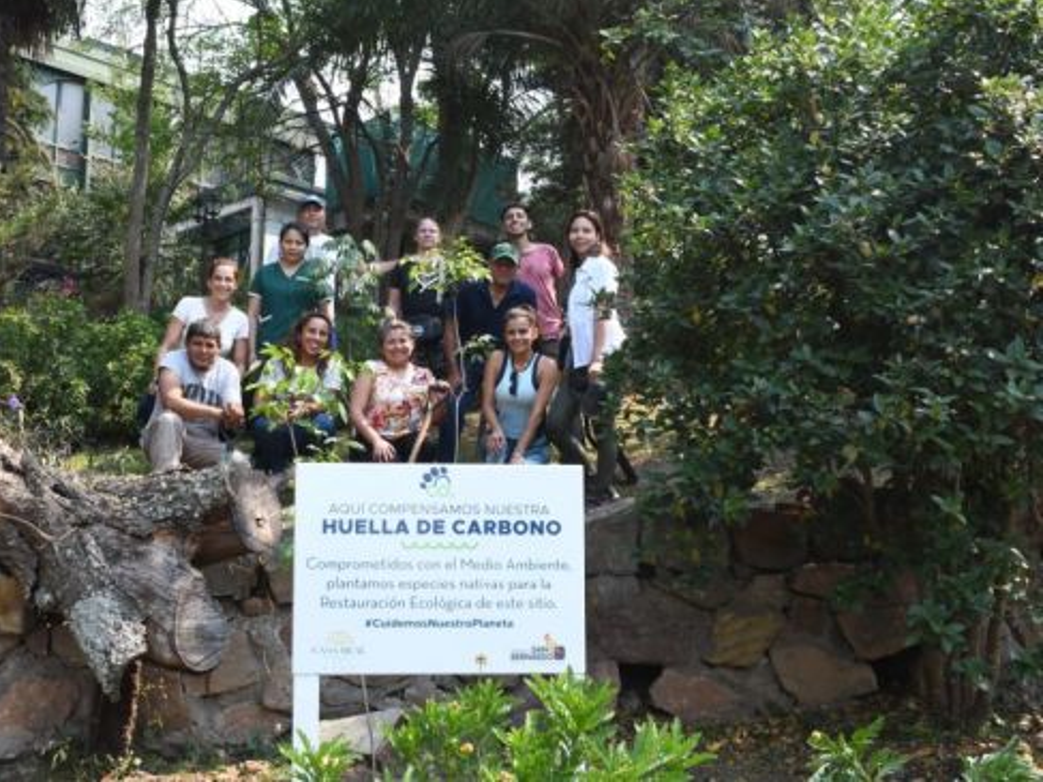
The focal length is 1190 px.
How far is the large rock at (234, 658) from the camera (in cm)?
530.1
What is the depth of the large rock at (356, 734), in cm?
474.6
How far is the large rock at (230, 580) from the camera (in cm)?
541.0
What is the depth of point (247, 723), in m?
5.270
